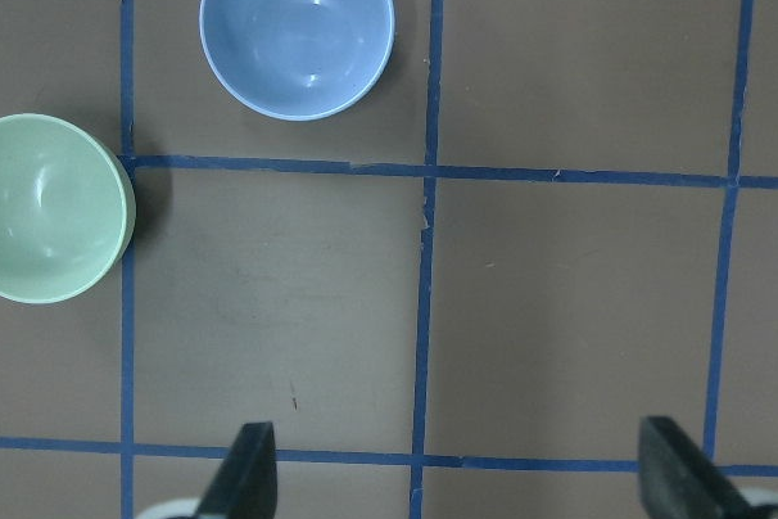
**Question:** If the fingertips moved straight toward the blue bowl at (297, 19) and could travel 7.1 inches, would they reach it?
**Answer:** No

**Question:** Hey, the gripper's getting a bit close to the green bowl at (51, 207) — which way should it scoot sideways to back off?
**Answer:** Right

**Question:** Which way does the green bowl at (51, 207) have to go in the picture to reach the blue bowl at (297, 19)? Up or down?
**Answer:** Up

